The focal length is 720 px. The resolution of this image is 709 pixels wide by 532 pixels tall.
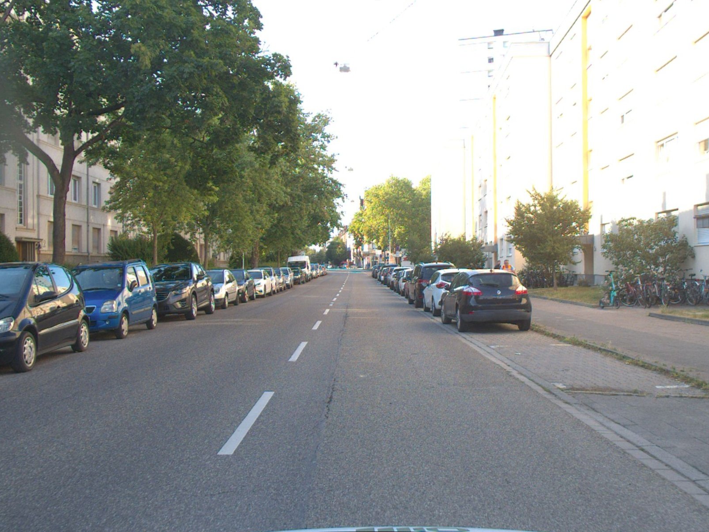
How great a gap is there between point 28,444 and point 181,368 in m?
4.61

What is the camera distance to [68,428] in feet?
22.1

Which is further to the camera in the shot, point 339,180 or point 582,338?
point 339,180

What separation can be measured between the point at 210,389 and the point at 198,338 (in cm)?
636

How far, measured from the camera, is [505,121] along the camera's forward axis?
52.7 metres

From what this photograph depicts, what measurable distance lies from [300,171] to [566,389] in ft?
211

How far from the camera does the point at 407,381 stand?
388 inches

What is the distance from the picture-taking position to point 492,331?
1753 cm

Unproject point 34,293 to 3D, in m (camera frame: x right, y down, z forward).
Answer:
(-4.94, 0.40, 11.18)

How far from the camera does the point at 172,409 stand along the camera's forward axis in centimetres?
769

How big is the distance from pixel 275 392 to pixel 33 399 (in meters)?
2.76

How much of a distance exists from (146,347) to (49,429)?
695 centimetres

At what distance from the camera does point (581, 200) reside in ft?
133

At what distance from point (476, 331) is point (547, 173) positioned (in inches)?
1321

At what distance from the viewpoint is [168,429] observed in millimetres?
6785

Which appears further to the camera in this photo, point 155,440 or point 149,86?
point 149,86

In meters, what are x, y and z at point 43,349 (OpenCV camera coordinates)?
(-4.91, 1.26, 11.47)

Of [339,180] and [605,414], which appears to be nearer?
[605,414]

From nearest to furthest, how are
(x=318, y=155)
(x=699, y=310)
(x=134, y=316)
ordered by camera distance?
(x=134, y=316) < (x=699, y=310) < (x=318, y=155)

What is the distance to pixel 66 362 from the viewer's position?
11635mm

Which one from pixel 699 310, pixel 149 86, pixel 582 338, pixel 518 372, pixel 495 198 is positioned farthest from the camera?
pixel 495 198

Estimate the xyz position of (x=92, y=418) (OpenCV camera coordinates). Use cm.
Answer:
(-262, 145, 725)

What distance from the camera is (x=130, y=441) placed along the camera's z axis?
20.8 feet
